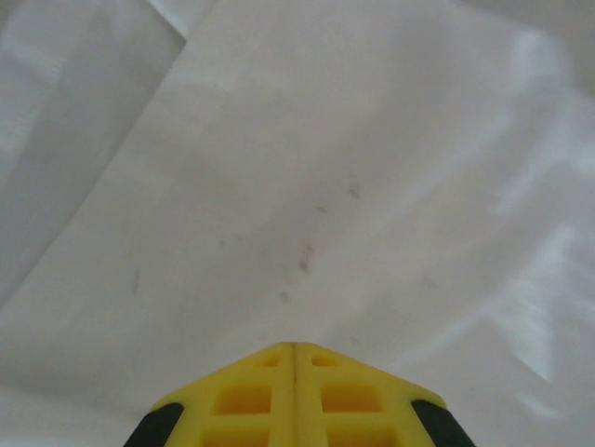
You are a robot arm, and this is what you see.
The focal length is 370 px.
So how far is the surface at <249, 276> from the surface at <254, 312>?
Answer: 1.6 cm.
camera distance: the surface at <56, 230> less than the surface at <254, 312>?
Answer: Yes.
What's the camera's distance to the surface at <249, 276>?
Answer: 15.3 cm.
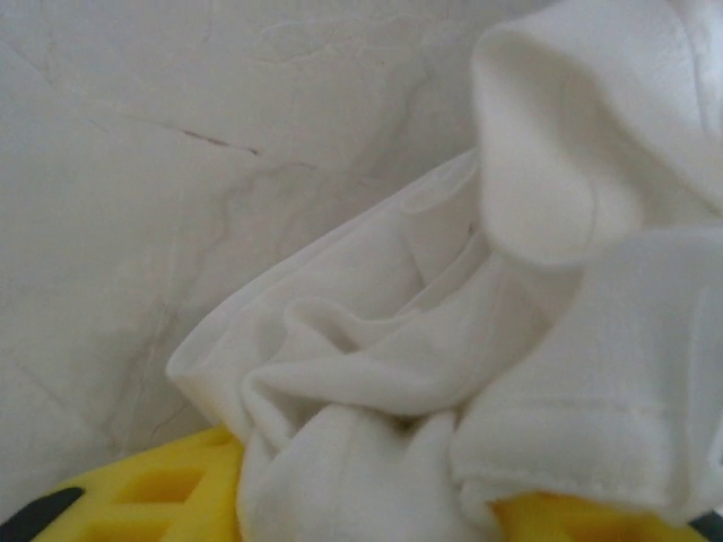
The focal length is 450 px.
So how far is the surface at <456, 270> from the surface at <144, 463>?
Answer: 6.9 cm.
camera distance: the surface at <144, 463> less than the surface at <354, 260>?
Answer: Yes.
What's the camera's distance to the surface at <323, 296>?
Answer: 9.7 cm.
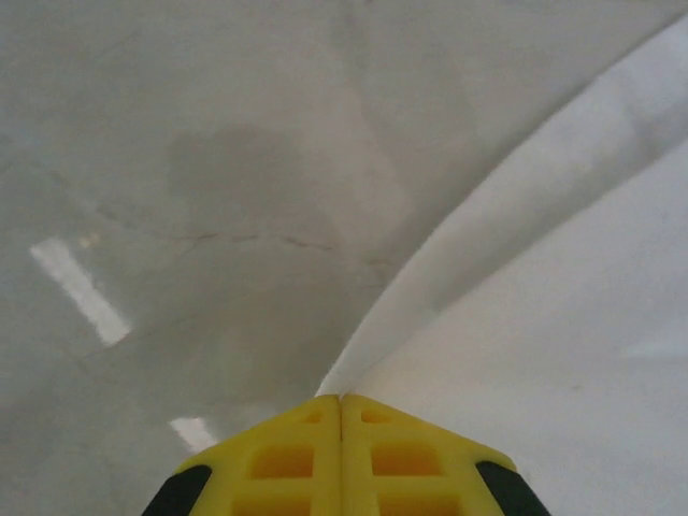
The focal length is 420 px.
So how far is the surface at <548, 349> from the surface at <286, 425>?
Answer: 8.5 cm.
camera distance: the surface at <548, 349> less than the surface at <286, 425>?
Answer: No.
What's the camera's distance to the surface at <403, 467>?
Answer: 7.3 cm.
